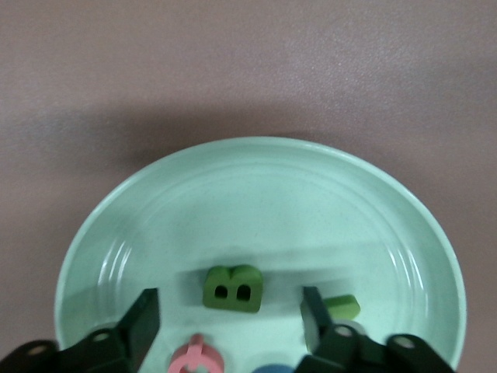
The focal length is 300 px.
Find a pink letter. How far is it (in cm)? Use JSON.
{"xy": [197, 357], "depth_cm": 17.0}
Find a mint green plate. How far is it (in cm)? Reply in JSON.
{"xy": [256, 201], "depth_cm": 15.2}
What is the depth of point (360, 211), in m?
0.150
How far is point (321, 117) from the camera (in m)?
0.144
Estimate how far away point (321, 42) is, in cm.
13.6
